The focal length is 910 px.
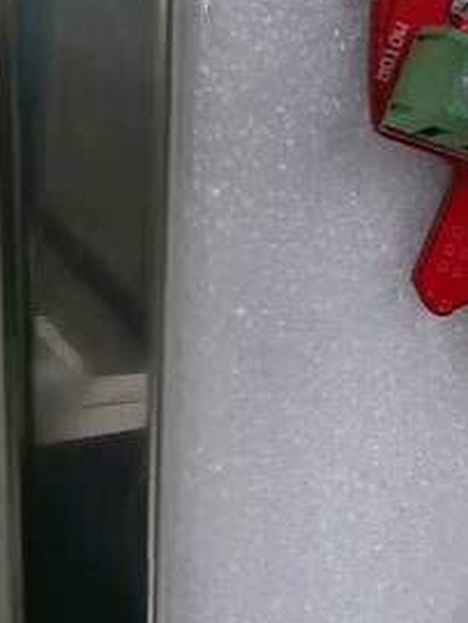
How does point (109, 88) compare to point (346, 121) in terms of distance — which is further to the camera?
point (346, 121)

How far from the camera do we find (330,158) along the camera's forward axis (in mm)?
128

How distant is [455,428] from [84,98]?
0.094 meters

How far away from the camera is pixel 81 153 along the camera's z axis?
70mm

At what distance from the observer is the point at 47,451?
76 mm

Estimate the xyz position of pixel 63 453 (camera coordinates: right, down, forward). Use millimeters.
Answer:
(-14, 12, 76)

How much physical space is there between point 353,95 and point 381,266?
0.080ft

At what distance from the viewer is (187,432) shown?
13.4cm

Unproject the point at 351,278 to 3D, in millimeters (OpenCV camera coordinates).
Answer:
(16, -5, 133)

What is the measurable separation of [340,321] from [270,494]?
0.028m

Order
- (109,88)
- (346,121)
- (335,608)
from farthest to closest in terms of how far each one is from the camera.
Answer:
1. (335,608)
2. (346,121)
3. (109,88)

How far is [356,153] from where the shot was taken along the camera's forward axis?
0.128m

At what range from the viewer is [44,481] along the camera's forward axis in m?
0.077

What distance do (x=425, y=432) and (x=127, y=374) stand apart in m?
0.079

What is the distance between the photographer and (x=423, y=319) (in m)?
0.138

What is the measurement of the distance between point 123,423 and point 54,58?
0.030 metres

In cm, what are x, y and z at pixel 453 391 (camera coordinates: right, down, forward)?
(3.2, 1.2, 14.2)

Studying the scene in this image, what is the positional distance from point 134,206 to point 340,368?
70 mm

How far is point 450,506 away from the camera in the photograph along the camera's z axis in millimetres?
148

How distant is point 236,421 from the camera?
0.443 ft

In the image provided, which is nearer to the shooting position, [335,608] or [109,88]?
[109,88]

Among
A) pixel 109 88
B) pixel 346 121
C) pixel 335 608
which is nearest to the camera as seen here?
pixel 109 88
